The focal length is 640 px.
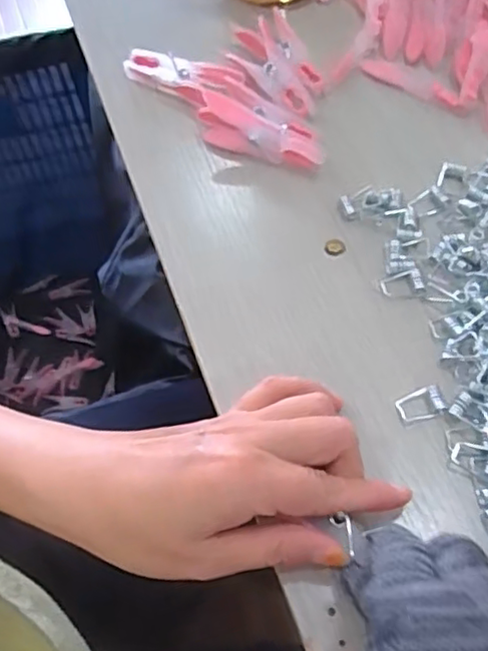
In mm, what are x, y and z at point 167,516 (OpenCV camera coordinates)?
(-30, 76, 249)

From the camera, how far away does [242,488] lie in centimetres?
24.2

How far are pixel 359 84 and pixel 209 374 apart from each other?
231 millimetres

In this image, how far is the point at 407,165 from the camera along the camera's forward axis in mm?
392

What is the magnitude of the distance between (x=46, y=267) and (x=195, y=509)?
1190 millimetres

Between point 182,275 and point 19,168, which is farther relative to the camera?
point 19,168

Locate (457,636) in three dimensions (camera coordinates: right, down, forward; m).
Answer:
(0.065, 0.095, 0.184)

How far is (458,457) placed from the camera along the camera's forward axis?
0.30m

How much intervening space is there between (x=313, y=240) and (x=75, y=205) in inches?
39.27

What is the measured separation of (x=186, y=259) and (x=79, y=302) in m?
0.87

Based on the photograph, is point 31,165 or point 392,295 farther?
point 31,165

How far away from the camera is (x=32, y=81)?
1070 millimetres

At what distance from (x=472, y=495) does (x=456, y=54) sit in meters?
0.30

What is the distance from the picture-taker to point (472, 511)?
28.8 centimetres

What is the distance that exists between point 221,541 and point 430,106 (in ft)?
1.01

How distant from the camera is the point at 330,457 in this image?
0.27m

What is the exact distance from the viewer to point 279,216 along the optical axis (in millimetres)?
387

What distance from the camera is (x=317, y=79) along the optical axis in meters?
0.43

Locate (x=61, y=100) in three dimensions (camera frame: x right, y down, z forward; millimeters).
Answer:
(-298, -365, 1109)

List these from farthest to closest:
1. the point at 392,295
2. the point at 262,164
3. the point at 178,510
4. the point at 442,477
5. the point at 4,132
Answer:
the point at 4,132, the point at 262,164, the point at 392,295, the point at 442,477, the point at 178,510

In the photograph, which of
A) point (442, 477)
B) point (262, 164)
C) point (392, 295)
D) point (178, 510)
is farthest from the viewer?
point (262, 164)

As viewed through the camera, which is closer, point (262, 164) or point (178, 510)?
point (178, 510)

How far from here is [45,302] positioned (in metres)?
1.22
